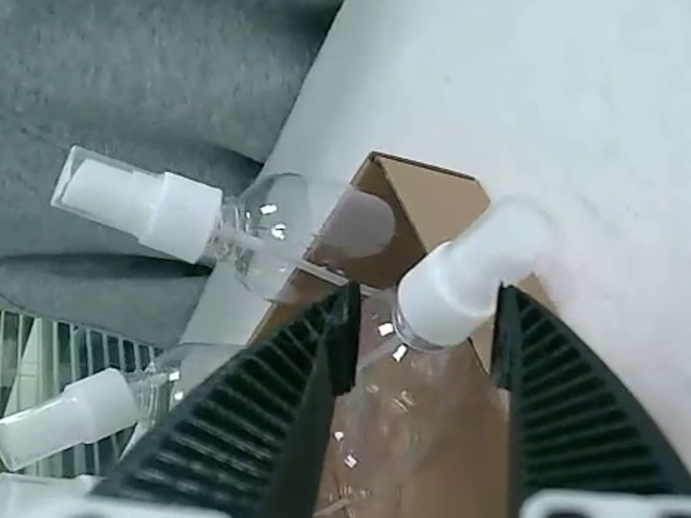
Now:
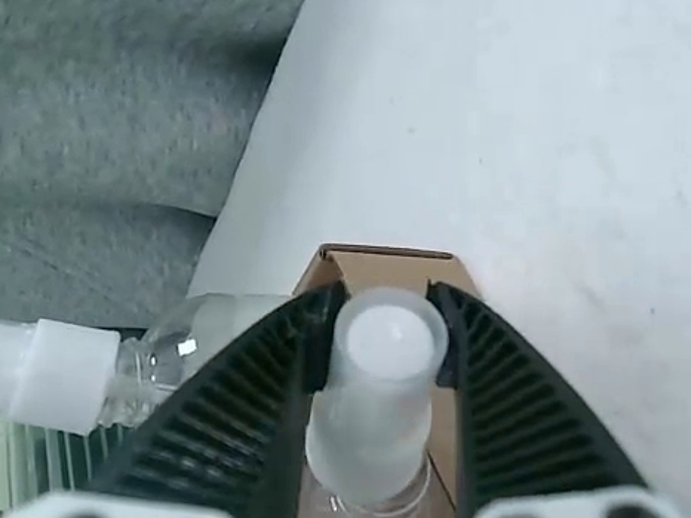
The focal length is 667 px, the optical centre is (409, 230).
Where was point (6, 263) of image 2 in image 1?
hidden
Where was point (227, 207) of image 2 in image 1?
[275, 152]
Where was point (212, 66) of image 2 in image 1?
[276, 23]
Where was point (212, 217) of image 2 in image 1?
[260, 163]
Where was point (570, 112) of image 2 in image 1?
[577, 57]
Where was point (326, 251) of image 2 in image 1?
[375, 157]
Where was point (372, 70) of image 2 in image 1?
[417, 29]
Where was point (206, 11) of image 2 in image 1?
out of view
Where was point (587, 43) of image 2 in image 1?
[595, 4]
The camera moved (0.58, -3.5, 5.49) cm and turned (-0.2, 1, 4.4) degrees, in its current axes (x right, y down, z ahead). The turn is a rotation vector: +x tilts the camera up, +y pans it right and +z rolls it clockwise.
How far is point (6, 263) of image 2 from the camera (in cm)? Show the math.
Same point in image 1: hidden, so can't triangulate
Depth by eye: about 37.7 cm
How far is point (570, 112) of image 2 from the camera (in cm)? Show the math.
Same point in image 1: (577, 57)
Lens distortion: small
Corrected for the turn = (577, 57) rotated by (0.2, -1, -4.4) degrees = (551, 43)
Parallax in y = 43 - 112 = -69 px
Pixels from centre = 43 - 230 = -187 px
Depth = (focal length * move down - pixels from centre * move ahead) / parallax = (667 * (-3.5) - (-187) * 5.49) / (-69) = (-2334.5 - (-1026.63)) / (-69) = -1307.87 / (-69) = 19.0 cm
